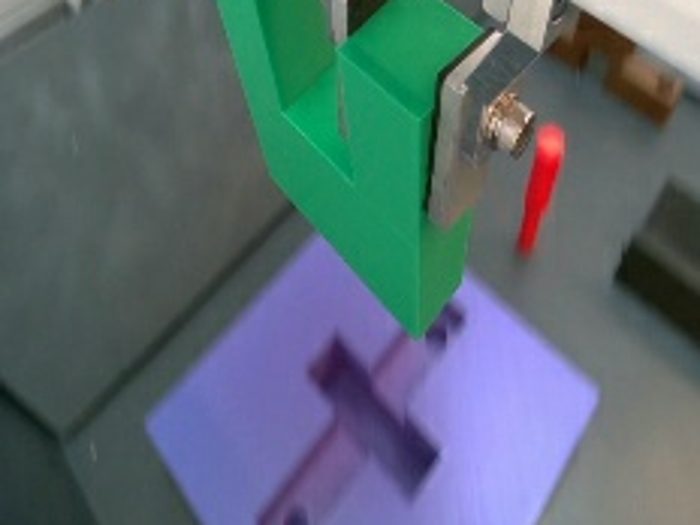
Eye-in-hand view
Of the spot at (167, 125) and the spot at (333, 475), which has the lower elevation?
The spot at (333, 475)

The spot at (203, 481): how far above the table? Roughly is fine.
5 cm

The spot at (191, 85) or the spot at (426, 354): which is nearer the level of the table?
The spot at (426, 354)

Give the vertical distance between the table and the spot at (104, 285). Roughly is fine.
5 cm

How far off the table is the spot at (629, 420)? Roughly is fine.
0 cm

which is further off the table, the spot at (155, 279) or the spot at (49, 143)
The spot at (49, 143)

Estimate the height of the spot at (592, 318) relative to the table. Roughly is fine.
0 cm

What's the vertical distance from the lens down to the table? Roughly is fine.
37 cm

